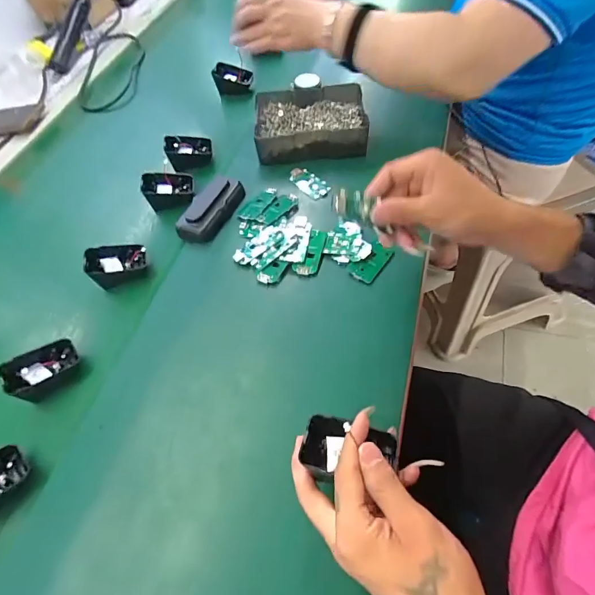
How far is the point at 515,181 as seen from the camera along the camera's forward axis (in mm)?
698

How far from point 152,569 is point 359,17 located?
64.6 cm

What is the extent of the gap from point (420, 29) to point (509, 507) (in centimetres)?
61.7

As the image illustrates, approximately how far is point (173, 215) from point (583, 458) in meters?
0.585

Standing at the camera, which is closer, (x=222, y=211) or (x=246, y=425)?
(x=246, y=425)

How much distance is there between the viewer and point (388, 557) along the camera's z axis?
0.718 ft

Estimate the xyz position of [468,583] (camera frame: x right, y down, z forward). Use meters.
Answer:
(0.095, 0.158, 0.210)

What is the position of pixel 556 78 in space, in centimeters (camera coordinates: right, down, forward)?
(37.5, -31.6, 55.5)

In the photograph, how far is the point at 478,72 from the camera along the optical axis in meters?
0.569

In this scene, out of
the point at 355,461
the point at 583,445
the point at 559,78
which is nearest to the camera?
the point at 355,461

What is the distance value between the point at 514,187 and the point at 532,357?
1.945 feet

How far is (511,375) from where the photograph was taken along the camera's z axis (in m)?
1.083

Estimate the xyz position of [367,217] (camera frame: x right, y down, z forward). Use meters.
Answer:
(0.062, -0.071, 0.342)

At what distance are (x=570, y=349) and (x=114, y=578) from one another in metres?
1.177

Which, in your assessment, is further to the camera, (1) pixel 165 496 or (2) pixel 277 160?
(2) pixel 277 160

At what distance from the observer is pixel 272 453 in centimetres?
35.3

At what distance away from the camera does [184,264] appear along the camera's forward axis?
1.569 feet

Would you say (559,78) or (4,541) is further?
(559,78)

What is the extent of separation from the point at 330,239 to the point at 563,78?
43.3 cm

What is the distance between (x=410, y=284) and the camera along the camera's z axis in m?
0.460

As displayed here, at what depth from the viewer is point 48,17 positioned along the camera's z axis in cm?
98.4

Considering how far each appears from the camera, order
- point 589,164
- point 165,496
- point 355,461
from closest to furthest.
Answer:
1. point 355,461
2. point 165,496
3. point 589,164

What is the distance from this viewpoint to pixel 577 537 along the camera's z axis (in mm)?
349
